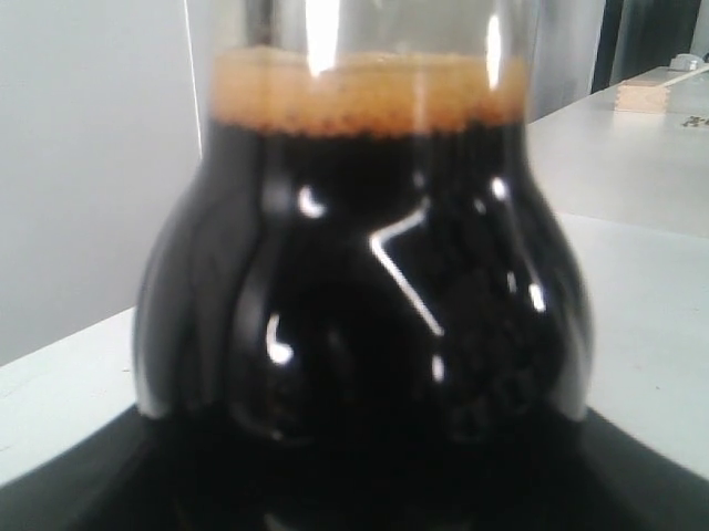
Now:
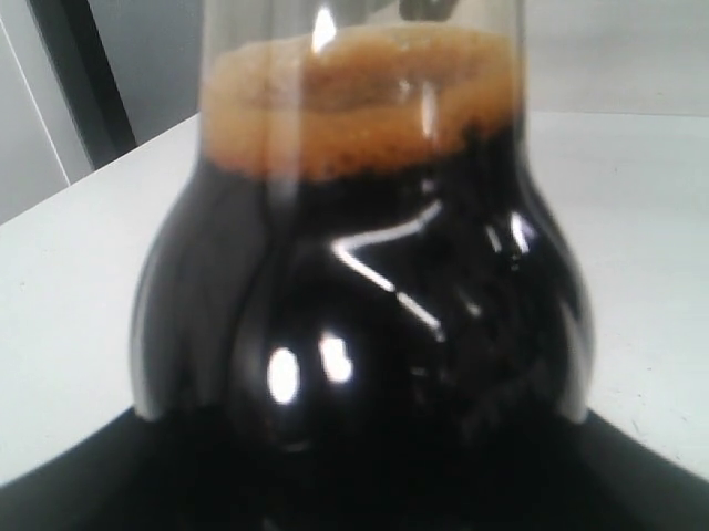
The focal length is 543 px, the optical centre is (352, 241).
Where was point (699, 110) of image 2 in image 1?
out of view
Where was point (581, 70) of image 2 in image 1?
out of view
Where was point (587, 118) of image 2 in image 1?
out of view
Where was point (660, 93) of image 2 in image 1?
out of view
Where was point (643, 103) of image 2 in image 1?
out of view
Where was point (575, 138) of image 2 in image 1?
out of view
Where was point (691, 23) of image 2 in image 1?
out of view
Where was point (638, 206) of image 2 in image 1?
out of view
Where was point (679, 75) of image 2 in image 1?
out of view
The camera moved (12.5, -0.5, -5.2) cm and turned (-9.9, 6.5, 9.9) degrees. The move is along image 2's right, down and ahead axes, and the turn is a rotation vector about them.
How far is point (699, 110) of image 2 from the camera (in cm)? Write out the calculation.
In image 1: out of view, so can't triangulate
Depth by eye ~ 53.7 cm
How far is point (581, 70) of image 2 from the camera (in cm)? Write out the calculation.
In image 1: out of view, so can't triangulate
Depth by eye ~ 67.1 cm
